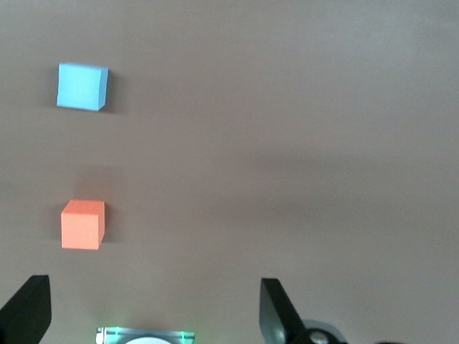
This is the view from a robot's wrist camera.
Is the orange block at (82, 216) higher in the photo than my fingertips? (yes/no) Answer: Yes
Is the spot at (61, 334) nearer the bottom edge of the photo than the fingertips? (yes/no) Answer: Yes
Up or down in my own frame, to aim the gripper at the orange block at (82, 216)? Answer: down
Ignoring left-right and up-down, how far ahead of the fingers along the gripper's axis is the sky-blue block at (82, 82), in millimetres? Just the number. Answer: 372
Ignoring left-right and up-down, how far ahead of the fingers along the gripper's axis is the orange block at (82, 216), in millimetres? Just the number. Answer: 410
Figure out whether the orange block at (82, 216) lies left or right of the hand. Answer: left
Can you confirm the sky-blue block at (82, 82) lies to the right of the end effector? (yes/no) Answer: No
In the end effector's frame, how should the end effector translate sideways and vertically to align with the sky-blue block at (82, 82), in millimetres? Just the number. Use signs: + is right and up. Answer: [-130, 124]
